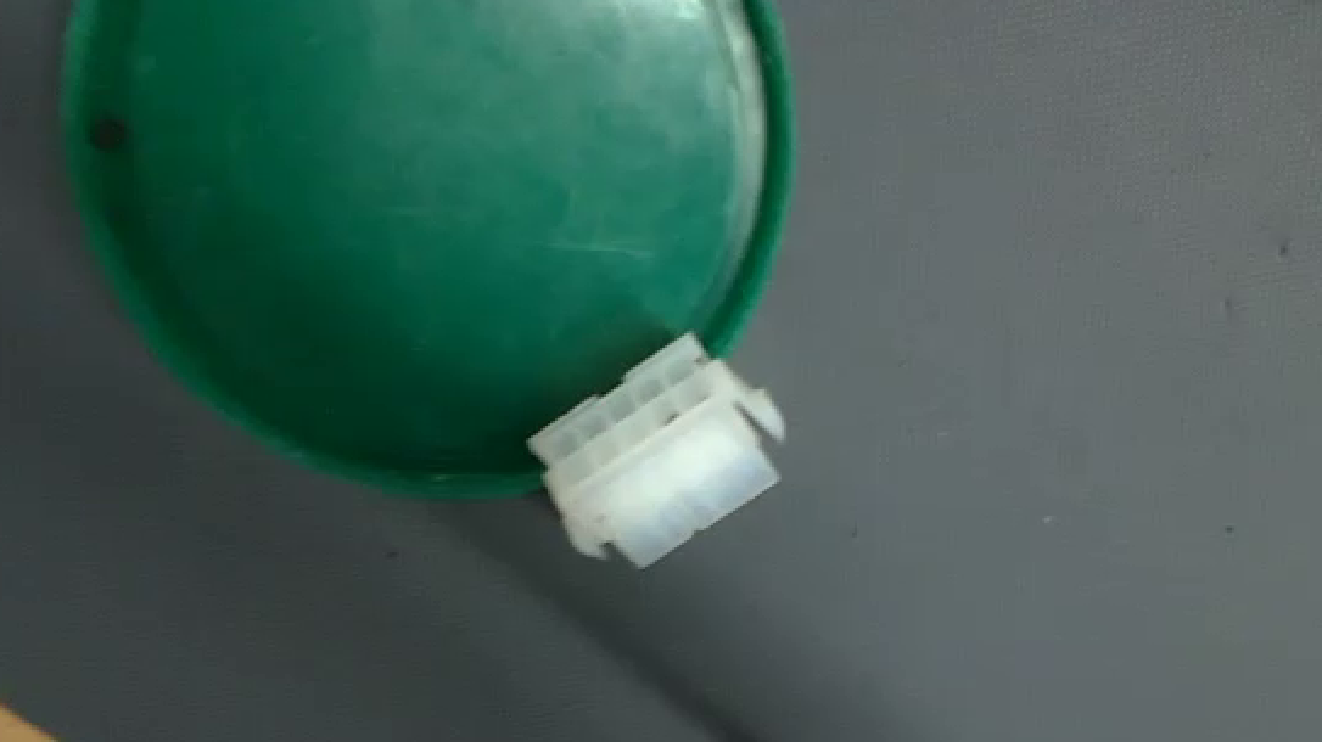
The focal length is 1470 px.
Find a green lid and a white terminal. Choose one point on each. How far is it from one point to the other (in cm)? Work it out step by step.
Green lid: pixel (400, 215), depth ≈ 18.4 cm
White terminal: pixel (656, 458), depth ≈ 17.9 cm
Offset across the image ≈ 4.4 cm
Depth offset = 18.4 - 17.9 = 0.5 cm
Distance = sqrt(offset across the image^2 + depth offset^2) = sqrt(4.4^2 + 0.5^2) = 4.4 cm
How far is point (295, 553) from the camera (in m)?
0.204
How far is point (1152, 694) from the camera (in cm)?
21.6
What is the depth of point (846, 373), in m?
0.197
